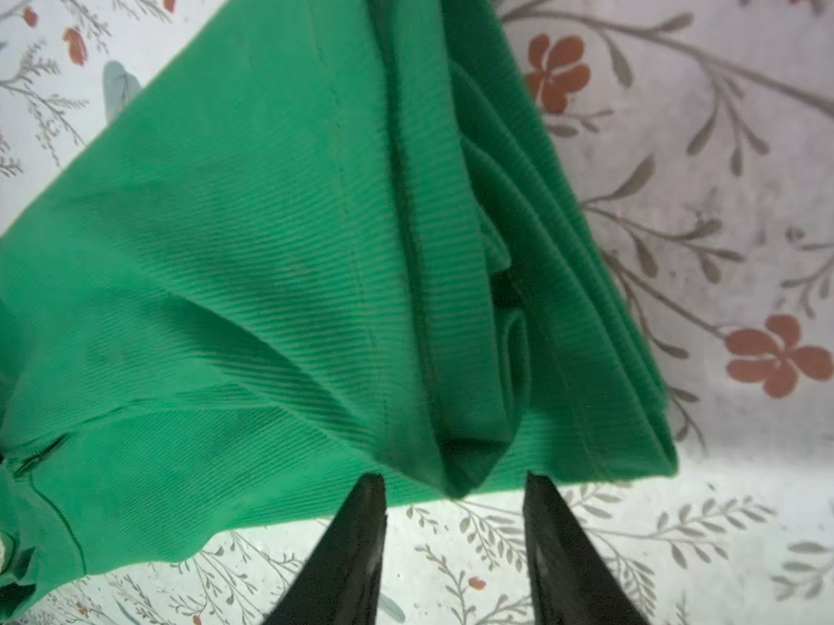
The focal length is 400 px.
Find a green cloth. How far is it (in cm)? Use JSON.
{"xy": [300, 293], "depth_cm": 9.9}
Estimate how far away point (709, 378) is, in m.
0.09
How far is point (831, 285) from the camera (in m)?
0.08
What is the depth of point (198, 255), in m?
0.11
